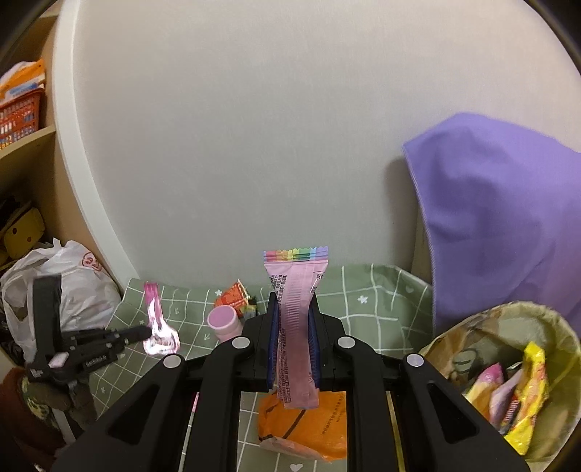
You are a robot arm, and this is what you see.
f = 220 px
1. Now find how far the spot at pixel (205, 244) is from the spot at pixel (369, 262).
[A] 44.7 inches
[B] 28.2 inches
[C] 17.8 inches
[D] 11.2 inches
[D] 11.2 inches
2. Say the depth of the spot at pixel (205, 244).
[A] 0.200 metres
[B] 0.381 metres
[B] 0.381 metres
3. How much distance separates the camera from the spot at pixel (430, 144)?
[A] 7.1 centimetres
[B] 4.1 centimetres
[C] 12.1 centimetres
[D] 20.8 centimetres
[D] 20.8 centimetres
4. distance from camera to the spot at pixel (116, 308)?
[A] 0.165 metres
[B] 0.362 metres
[B] 0.362 metres
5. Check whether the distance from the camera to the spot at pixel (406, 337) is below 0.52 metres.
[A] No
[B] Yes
[B] Yes
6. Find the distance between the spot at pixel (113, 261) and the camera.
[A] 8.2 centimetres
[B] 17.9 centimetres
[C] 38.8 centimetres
[C] 38.8 centimetres
